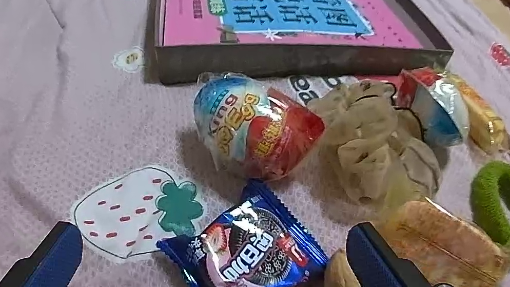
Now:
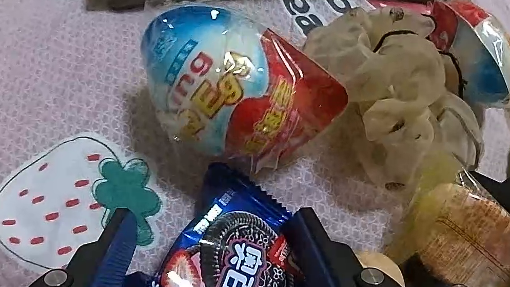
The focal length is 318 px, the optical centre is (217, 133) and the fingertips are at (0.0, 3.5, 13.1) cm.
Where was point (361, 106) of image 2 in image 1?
[338, 146]
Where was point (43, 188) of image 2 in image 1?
[119, 200]
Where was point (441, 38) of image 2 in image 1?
[406, 99]
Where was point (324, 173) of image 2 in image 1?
[318, 196]
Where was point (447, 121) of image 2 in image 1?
[407, 155]
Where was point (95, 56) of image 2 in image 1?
[155, 116]
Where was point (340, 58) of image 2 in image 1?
[325, 116]
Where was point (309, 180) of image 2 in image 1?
[307, 200]
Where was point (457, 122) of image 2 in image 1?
[415, 156]
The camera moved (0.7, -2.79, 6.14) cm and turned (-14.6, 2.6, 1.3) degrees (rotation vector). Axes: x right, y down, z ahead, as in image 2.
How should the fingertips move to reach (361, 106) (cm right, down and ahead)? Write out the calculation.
Match in image 1: (338, 146)
Lens distortion: too large to triangulate
Estimated depth ~ 11.1 cm
Right of the camera ~ 5.5 cm
Down from the camera ~ -1.0 cm
Offset = (right, down, depth) - fingertips = (5.5, -1.0, 11.1) - (0.0, 3.5, 13.1) = (5.5, -4.5, -2.0) cm
Between the fingers? no
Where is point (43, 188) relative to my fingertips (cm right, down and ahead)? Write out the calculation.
Match in image 1: (119, 200)
Lens distortion: large, but it has little effect on this depth
Corrected for the turn = (119, 200) rotated by (14.6, -2.6, -1.3) degrees = (106, 121)
Parallax in y = 121 - 188 = -67 px
Pixels from centre = 121 - 133 = -12 px
Depth = (focal length * move down - pixels from centre * move ahead) / parallax = (318 * (-2.79) - (-12) * 6.14) / (-67) = (-887.22 - (-73.68)) / (-67) = -813.54 / (-67) = 12.1 cm
Right of the camera ~ -7.5 cm
Down from the camera ~ 2.4 cm
Offset = (right, down, depth) - fingertips = (-7.5, 2.4, 12.1) - (0.0, 3.5, 13.1) = (-7.5, -1.1, -1.0) cm
Between the fingers? no
